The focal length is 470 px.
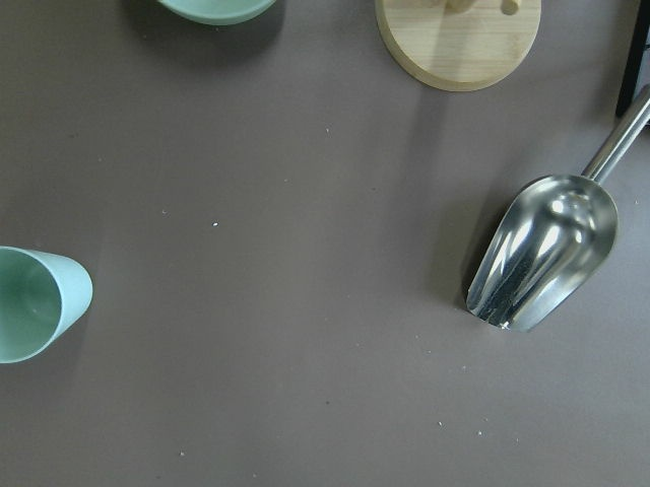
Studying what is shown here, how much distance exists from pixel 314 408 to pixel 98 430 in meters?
0.183

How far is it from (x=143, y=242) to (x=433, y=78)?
28.5cm

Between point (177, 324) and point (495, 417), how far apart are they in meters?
0.300

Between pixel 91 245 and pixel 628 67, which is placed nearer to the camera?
pixel 91 245

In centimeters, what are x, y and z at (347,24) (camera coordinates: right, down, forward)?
(1.9, -18.9, 40.8)

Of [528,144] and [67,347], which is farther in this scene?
[528,144]

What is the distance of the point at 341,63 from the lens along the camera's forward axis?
408 millimetres

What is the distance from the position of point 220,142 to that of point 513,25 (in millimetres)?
277

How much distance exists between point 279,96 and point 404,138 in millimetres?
115

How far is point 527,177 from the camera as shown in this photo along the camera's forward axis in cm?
43.3

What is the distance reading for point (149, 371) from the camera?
15.61 inches

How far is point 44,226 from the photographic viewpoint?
383mm

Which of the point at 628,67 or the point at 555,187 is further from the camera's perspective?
the point at 628,67

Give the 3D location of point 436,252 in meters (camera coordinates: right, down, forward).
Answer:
(0.099, 0.009, 0.424)

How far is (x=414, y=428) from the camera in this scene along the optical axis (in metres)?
0.427

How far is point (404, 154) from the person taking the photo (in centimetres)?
41.8

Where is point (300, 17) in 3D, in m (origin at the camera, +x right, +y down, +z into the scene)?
(-0.022, -0.193, 0.403)

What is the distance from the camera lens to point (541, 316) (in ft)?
1.352

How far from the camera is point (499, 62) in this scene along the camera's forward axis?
41.4cm

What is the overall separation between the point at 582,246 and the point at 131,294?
1.270 ft

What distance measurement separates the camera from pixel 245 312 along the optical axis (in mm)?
405
